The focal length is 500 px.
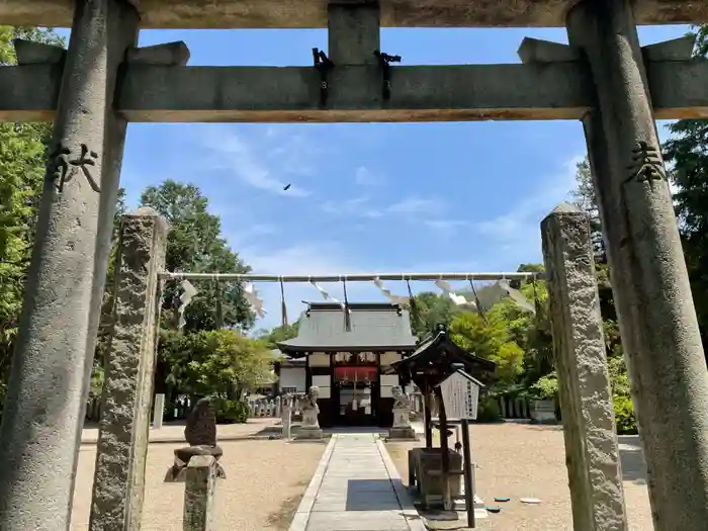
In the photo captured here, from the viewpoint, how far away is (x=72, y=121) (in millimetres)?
3375

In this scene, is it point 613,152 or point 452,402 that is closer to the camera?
point 613,152

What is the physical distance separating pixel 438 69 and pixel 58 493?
3.80m

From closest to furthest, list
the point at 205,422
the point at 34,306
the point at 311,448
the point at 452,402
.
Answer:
1. the point at 34,306
2. the point at 452,402
3. the point at 205,422
4. the point at 311,448

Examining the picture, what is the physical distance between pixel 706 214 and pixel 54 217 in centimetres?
1582

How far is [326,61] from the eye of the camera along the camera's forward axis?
372 centimetres

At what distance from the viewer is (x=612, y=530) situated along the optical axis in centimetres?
348

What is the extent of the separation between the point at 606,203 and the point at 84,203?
3.62 m

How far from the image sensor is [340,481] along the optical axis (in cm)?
1027

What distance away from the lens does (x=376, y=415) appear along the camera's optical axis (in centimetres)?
2353

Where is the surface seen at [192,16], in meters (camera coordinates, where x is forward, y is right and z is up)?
(4.02, -1.30, 2.01)

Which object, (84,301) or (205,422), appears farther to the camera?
(205,422)

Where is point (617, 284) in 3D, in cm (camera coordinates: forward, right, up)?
(345, 183, -13)

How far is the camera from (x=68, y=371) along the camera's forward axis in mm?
3035

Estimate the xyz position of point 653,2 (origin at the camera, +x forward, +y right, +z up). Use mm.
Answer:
(3889, 2342, 2054)

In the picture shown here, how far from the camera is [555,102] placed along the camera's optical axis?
12.3 ft

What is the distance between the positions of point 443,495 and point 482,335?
1936 cm

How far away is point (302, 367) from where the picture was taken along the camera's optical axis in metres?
25.0

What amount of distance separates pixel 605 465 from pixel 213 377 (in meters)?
23.7

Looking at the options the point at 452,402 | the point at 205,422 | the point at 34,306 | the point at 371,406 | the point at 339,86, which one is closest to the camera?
the point at 34,306

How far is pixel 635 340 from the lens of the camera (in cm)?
327

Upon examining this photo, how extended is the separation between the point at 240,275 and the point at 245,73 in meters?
4.28

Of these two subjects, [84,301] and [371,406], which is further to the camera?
[371,406]
